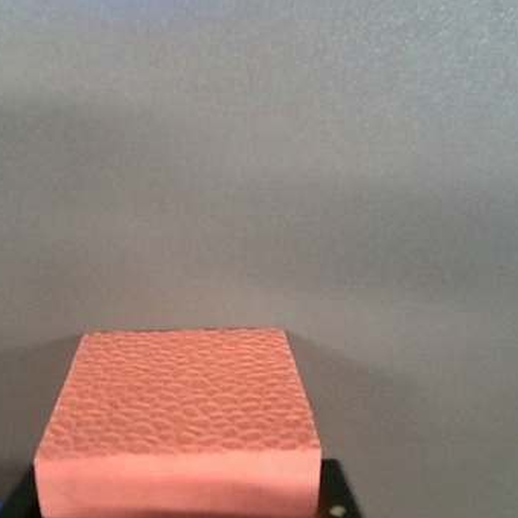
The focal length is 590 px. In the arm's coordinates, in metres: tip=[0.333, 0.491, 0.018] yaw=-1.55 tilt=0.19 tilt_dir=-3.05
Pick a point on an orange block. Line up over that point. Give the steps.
Orange block: pixel (177, 462)
Spot straight below the gripper: (187, 480)
Offset right in the image ≈ 0.001 m
Offset up in the image ≈ 0.032 m
Image right, in the arm's axes = (cos(yaw), sin(yaw)) = (cos(-1.55), sin(-1.55)) = (0.021, -1.000)
Image up, in the arm's axes = (-sin(yaw), cos(yaw)) = (1.000, 0.021)
Move = offset right × image right + offset up × image up = 0.001 × (0.021, -1.000) + 0.032 × (1.000, 0.021) = (0.032, 0.000) m
Goal = tip + move = (0.333, 0.491) + (0.032, 0.000) = (0.365, 0.491) m
Distance to move = √(0.032² + 0.000²) = 0.032 m
Already lined up (within 0.02 m)? 0.032 ≥ 0.02, so no
